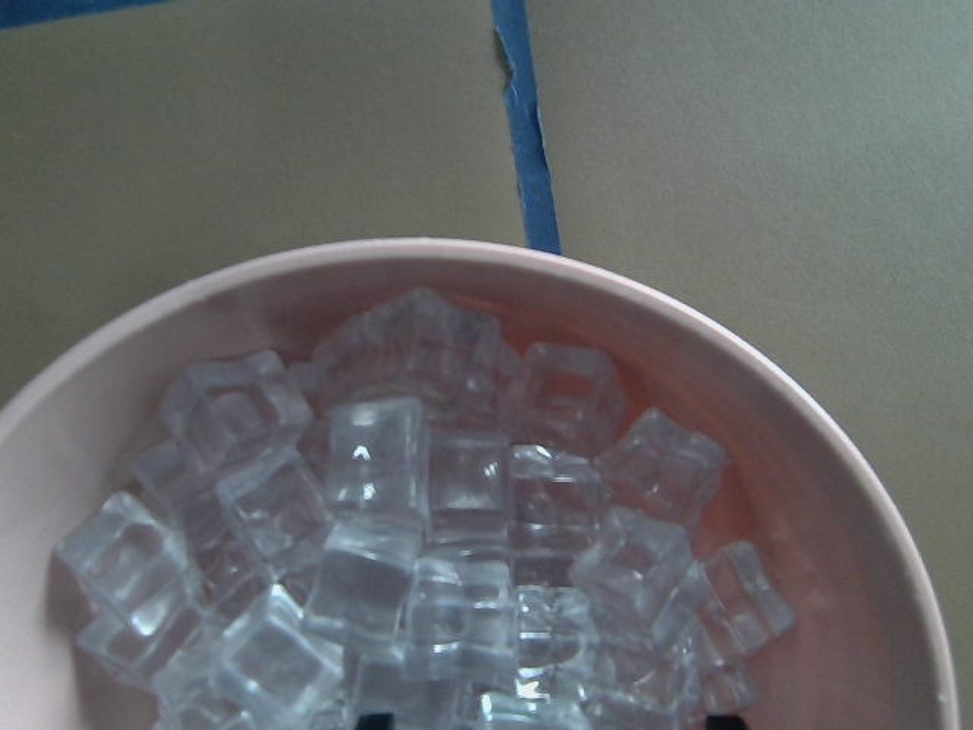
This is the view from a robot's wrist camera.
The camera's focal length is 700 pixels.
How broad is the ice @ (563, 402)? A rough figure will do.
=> It measures about 3 centimeters.
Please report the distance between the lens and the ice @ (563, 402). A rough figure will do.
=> 17 centimeters from the camera.
